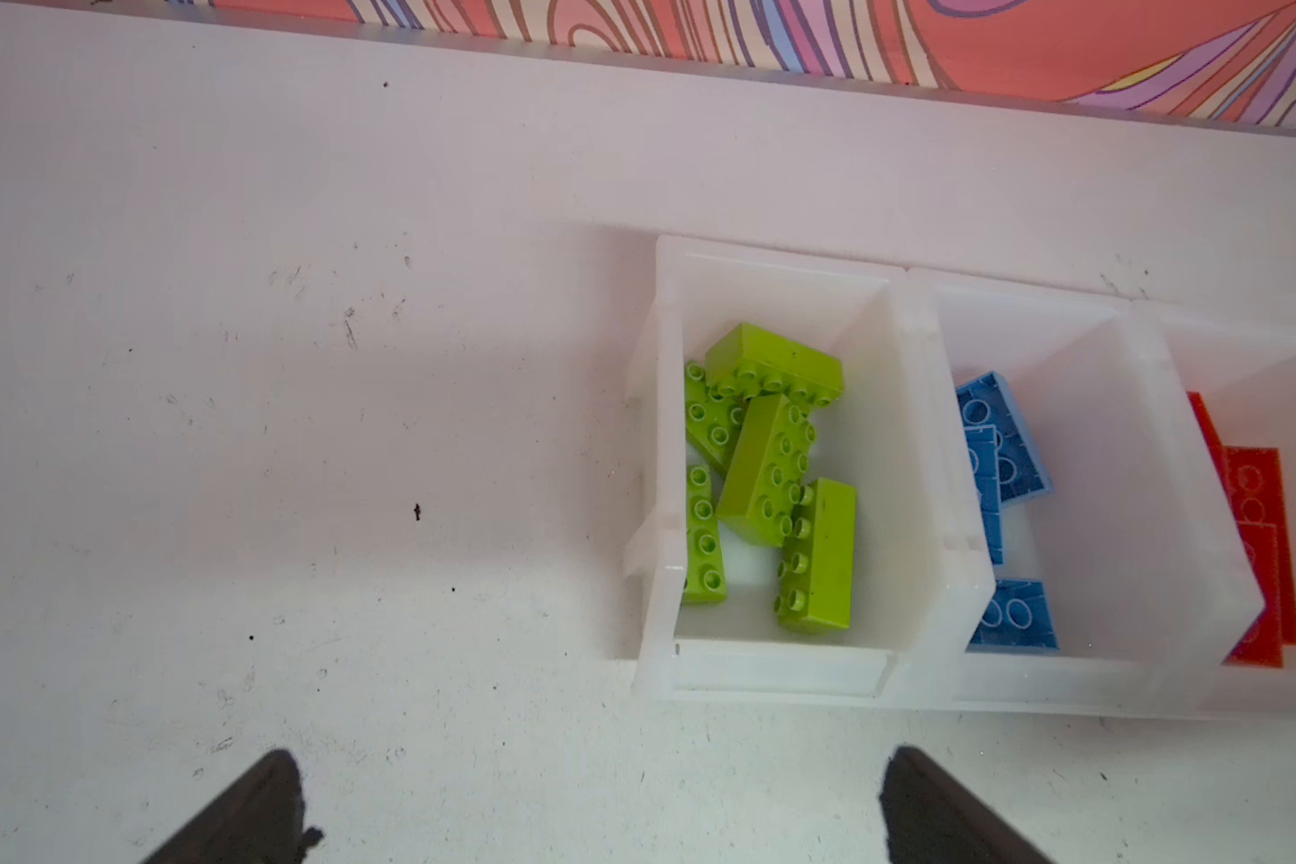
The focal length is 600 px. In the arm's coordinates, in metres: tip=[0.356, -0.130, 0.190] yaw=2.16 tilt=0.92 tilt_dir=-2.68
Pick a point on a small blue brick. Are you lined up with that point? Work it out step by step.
Small blue brick: at (987, 396)
Spot straight below the gripper: (515, 766)
Gap right in the image ≈ 0.246 m
Gap up in the image ≈ 0.169 m
Image right, in the arm's axes = (cos(yaw), sin(yaw)) = (cos(2.16), sin(2.16)) = (-0.556, 0.831)
Image up, in the arm's axes = (-sin(yaw), cos(yaw)) = (-0.831, -0.556)
Move = gap right · image right + gap up · image up = 0.246 · (-0.556, 0.831) + 0.169 · (-0.831, -0.556) = (-0.277, 0.110) m
Goal = tip + move = (0.356, -0.130) + (-0.277, 0.110) = (0.079, -0.020) m
Distance to move = √((-0.277)² + 0.110²) = 0.298 m
Lined up (within 0.02 m)? 0.298 ≥ 0.02, so no
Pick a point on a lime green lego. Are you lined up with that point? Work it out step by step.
Lime green lego: at (814, 600)
Spot straight below the gripper: (515, 766)
Gap right in the image ≈ 0.125 m
Gap up in the image ≈ 0.062 m
Image right, in the arm's axes = (cos(yaw), sin(yaw)) = (cos(2.16), sin(2.16)) = (-0.556, 0.831)
Image up, in the arm's axes = (-sin(yaw), cos(yaw)) = (-0.831, -0.556)
Move = gap right · image right + gap up · image up = 0.125 · (-0.556, 0.831) + 0.062 · (-0.831, -0.556) = (-0.121, 0.069) m
Goal = tip + move = (0.356, -0.130) + (-0.121, 0.069) = (0.235, -0.061) m
Distance to move = √((-0.121)² + 0.069²) = 0.139 m
Lined up (within 0.02 m)? 0.139 ≥ 0.02, so no
